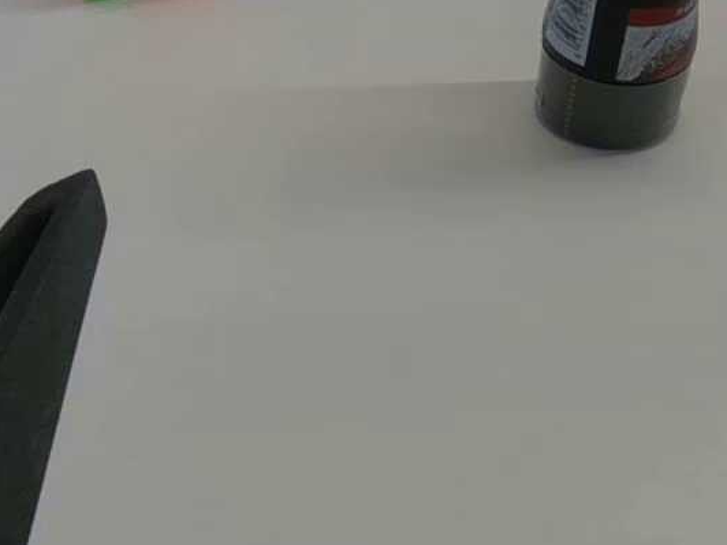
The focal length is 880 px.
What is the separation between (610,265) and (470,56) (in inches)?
4.66

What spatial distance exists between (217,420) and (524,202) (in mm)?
113

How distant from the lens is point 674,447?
20.1cm

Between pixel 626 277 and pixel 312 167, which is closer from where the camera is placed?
pixel 626 277

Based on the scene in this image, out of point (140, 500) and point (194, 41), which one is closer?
point (140, 500)

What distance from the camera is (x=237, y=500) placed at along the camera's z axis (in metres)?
0.20

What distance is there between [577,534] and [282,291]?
0.10m

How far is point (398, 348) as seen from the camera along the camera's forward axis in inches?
8.90

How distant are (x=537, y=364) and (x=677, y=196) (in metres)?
0.08

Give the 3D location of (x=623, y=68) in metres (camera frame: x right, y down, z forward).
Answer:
(0.077, -0.061, 0.258)

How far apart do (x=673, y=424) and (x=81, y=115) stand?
0.22m

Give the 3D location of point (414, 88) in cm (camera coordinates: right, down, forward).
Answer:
(1.9, -6.6, 31.3)

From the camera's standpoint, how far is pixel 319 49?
0.34 m

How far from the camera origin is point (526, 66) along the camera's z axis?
0.32 meters

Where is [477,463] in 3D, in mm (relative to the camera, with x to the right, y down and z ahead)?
(26, 43, 201)

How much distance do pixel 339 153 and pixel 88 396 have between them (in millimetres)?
114

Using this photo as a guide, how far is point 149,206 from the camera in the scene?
27.1 centimetres

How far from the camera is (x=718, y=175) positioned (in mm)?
271

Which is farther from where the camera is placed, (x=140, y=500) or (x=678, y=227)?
(x=678, y=227)

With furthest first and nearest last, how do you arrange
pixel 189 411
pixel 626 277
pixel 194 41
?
pixel 194 41 → pixel 626 277 → pixel 189 411

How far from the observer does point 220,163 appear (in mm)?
286

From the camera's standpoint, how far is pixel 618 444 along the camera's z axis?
0.663 ft

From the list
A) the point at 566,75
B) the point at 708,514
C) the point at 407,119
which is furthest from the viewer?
the point at 407,119
